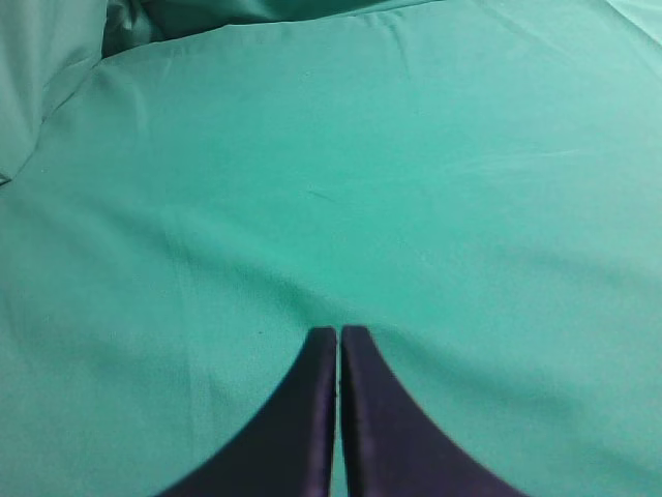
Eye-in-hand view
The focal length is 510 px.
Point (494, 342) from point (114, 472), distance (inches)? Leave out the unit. 7.7
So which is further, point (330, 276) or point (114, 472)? point (330, 276)
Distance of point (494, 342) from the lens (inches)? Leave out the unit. 10.4
